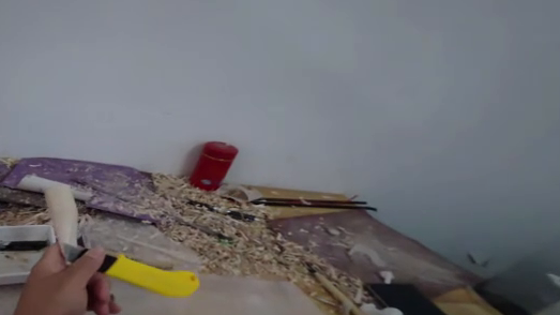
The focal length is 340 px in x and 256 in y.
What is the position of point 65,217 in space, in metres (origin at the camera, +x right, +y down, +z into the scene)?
(-0.179, 0.069, 0.249)

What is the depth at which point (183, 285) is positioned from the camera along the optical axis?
338 mm

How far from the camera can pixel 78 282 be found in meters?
0.221

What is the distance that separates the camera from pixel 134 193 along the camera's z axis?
0.550 metres

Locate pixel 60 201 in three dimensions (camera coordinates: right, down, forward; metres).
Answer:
(-0.185, 0.050, 0.250)

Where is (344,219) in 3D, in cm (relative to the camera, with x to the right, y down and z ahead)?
(11.6, 16.9, 77.8)

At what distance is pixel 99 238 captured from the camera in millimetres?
414

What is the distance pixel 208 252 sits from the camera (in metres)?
0.483

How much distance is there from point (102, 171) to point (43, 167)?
4.53 inches

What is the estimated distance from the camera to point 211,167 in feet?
2.194

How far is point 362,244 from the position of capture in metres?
0.696

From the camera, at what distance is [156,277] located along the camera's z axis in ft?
1.006

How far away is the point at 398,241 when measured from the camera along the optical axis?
765 mm

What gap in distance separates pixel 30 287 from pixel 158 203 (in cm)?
35.1

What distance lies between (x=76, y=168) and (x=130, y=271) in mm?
390
